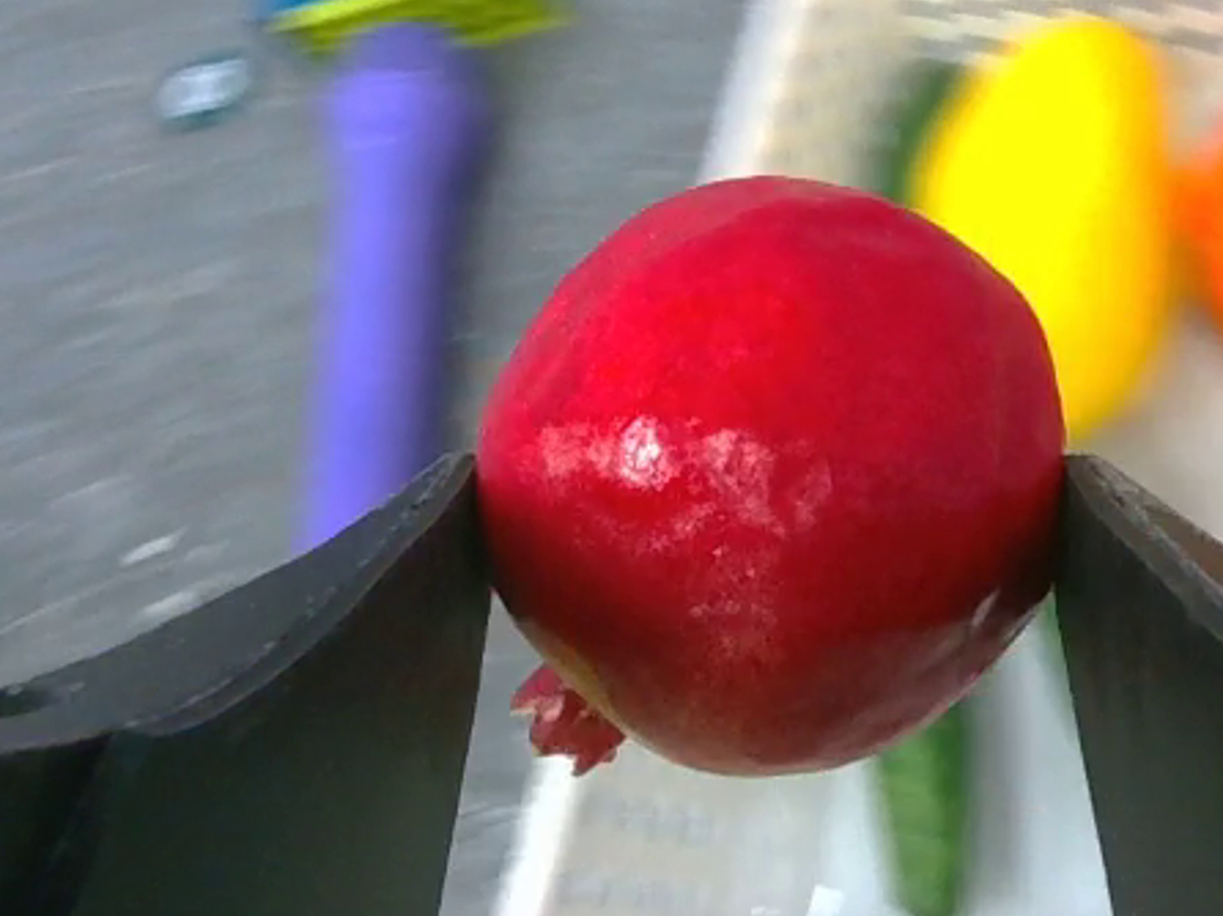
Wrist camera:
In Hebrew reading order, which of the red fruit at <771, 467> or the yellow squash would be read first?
The yellow squash
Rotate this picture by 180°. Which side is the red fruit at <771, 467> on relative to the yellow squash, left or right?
Right
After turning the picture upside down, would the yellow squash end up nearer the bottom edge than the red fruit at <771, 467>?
Yes
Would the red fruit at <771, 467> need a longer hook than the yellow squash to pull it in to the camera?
No
